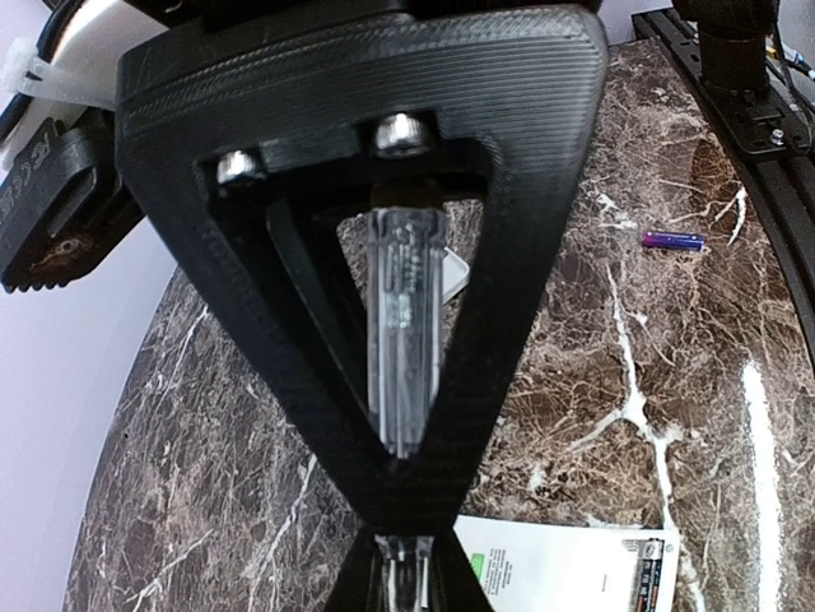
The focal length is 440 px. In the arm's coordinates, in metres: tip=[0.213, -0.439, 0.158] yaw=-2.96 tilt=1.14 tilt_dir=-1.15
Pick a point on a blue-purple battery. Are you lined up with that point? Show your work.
Blue-purple battery: at (652, 239)
Spot straight below the gripper: (527, 563)
Error right in the picture ≈ 0.117 m
Error up in the picture ≈ 0.177 m
Picture right, in the arm's axes = (cos(yaw), sin(yaw)) = (cos(-2.96), sin(-2.96)) = (-0.984, -0.181)
Picture up, in the arm's axes = (-sin(yaw), cos(yaw)) = (0.181, -0.984)
Move = error right × picture right + error up × picture up = 0.117 × (-0.984, -0.181) + 0.177 × (0.181, -0.984) = (-0.083, -0.195) m
New position = tip + move = (0.213, -0.439) + (-0.083, -0.195) = (0.130, -0.634) m
Distance to move = √((-0.083)² + (-0.195)²) = 0.212 m
Lined up (within 0.02 m)? 0.212 ≥ 0.02, so no
